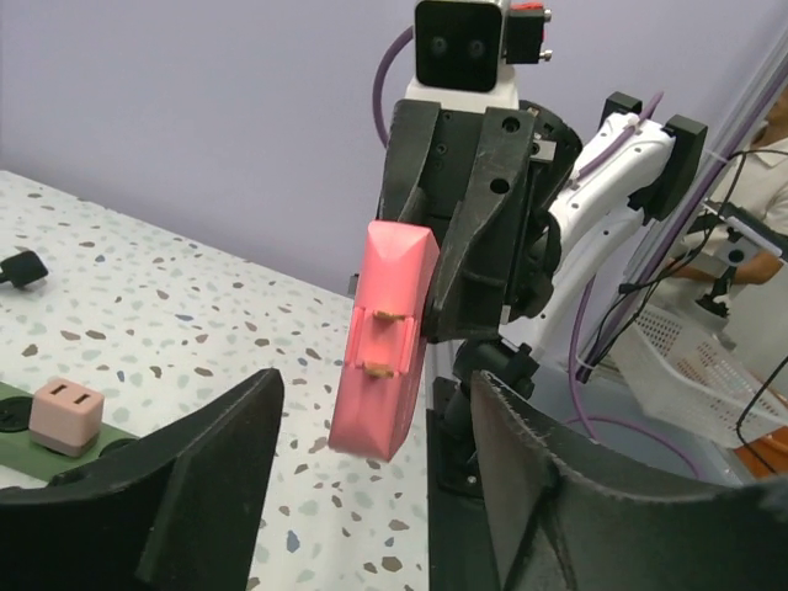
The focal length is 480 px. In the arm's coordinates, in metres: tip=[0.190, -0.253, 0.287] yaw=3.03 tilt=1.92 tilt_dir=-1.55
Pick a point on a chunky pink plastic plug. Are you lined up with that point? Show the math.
Chunky pink plastic plug: pixel (384, 341)
Going straight down, the gripper lands at: (375, 378)
Gap right in the picture ≈ -0.006 m
Gap up in the picture ≈ -0.018 m, ignoring height (the point only appears above the landing spot because of the viewpoint)
Picture right, in the arm's axes = (cos(yaw), sin(yaw)) = (cos(3.03), sin(3.03)) = (-0.994, 0.111)
Picture up, in the arm's axes = (-sin(yaw), cos(yaw)) = (-0.111, -0.994)
Move = gap right · picture right + gap up · picture up = -0.006 · (-0.994, 0.111) + (-0.018) · (-0.111, -0.994) = (0.008, 0.017) m
New position = tip + move = (0.190, -0.253) + (0.008, 0.017) = (0.198, -0.236) m
Length of the move = √(0.008² + 0.017²) = 0.019 m
Lined up (within 0.02 m)? 0.019 < 0.02, so yes
